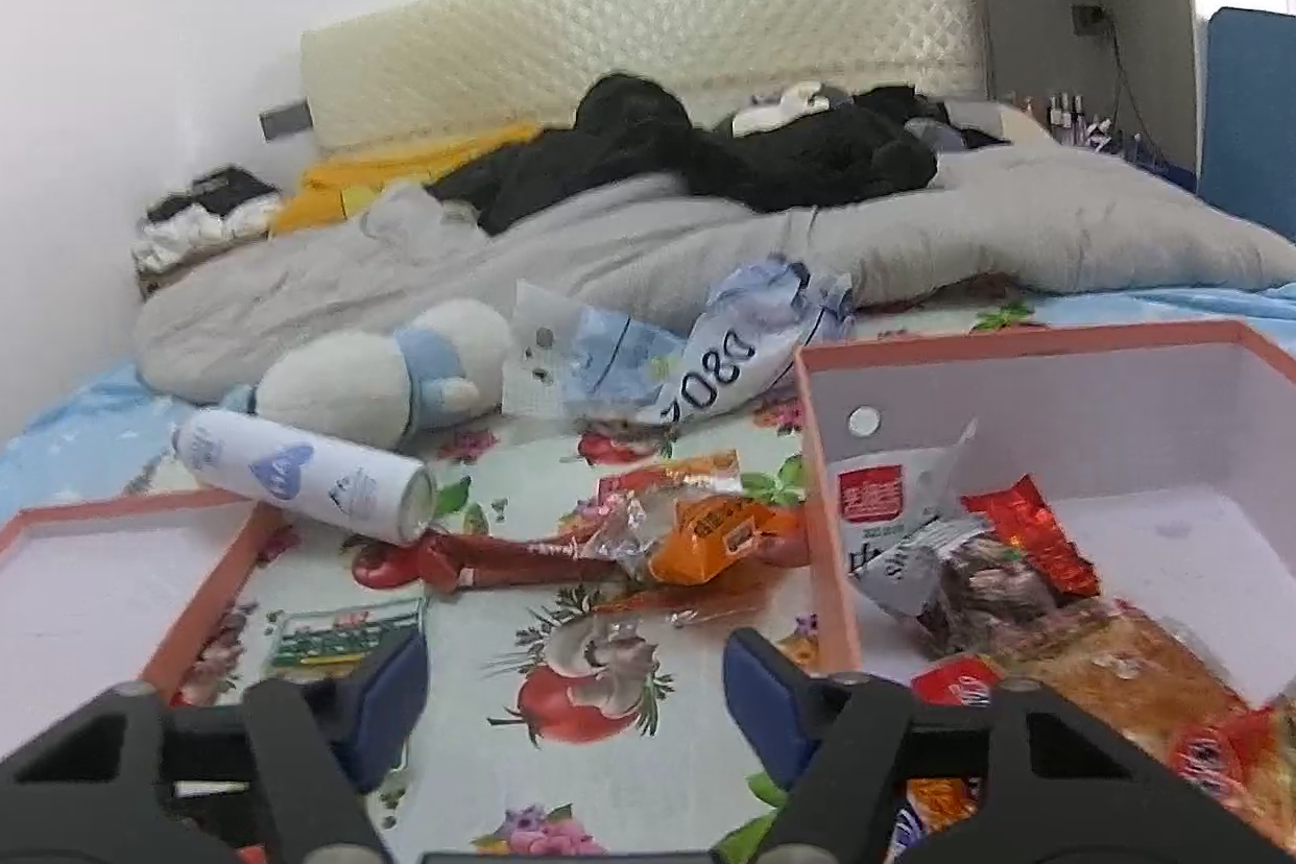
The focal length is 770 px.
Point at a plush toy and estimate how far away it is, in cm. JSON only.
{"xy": [349, 384], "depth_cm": 57.7}
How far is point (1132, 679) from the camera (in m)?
0.259
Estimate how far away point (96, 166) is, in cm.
164.0
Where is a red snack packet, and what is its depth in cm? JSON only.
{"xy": [1021, 516], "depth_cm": 40.0}
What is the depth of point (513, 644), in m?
0.423
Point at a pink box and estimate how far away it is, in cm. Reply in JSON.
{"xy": [1224, 487], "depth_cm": 37.7}
